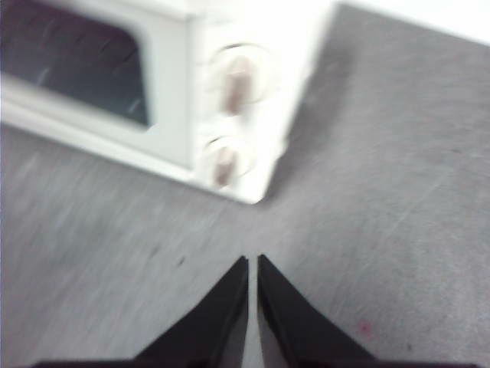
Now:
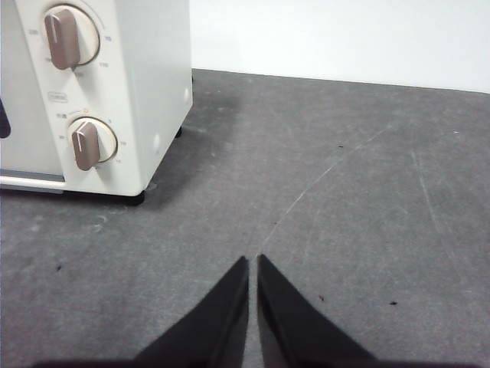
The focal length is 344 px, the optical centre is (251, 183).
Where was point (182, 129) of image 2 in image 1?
hidden
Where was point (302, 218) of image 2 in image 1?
[401, 246]
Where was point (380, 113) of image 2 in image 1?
out of view
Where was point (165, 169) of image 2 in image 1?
hidden
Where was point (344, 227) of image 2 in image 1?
[442, 266]
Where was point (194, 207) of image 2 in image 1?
[298, 210]
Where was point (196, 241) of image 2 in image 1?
[299, 253]
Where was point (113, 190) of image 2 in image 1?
[233, 194]
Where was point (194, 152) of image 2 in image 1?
[300, 133]
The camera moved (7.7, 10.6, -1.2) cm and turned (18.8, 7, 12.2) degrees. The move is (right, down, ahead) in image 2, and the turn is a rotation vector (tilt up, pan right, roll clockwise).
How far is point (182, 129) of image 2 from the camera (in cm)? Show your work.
In image 1: hidden, so can't triangulate
Depth ≈ 46.9 cm
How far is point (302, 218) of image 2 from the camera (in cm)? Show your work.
In image 1: (401, 246)
Lens distortion: small
Without the rotation = (401, 246) rotated by (-18.8, -7, -12.2) degrees = (389, 335)
Parallax in y = 335 - 218 = 117 px
Pixels from centre = 335 - 183 = 152 px
Depth = (focal length * move down - pixels from centre * move ahead) / parallax = (344 * 10.6 - 152 * (-1.2)) / 117 = (3646.4 - (-182.4)) / 117 = 3828.8 / 117 = 32.7 cm
